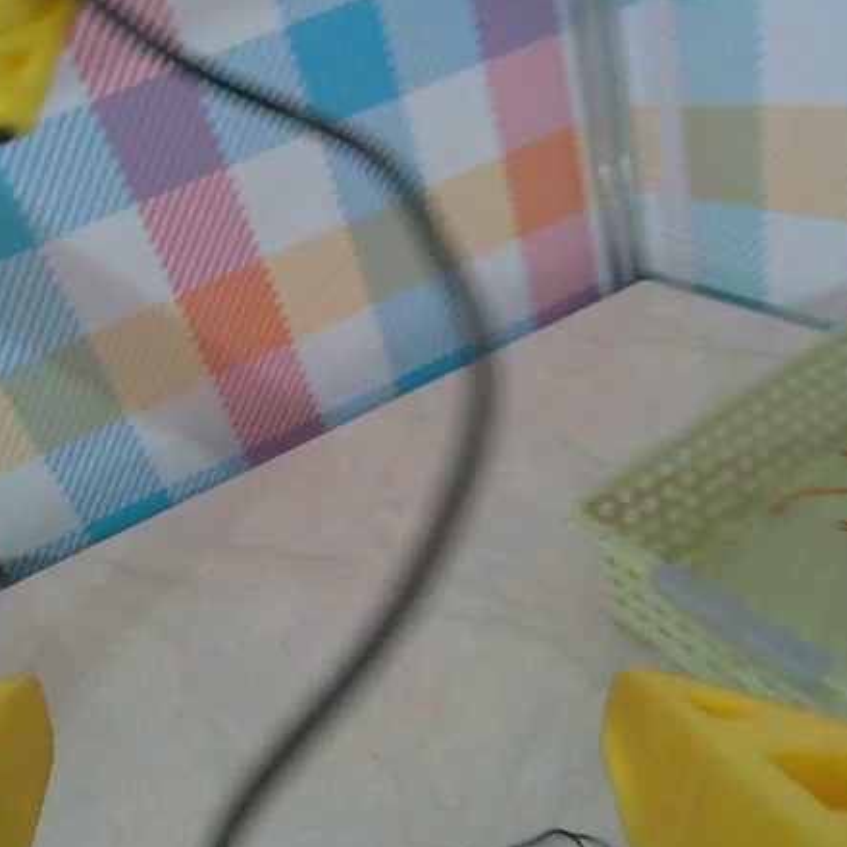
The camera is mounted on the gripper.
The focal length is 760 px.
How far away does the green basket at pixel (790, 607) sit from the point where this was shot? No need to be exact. The green basket sits about 40 cm away.
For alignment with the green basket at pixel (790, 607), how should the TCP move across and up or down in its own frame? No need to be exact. You'd move 25 cm right and 19 cm down.
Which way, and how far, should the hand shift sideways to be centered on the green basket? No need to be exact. About 25 cm right.
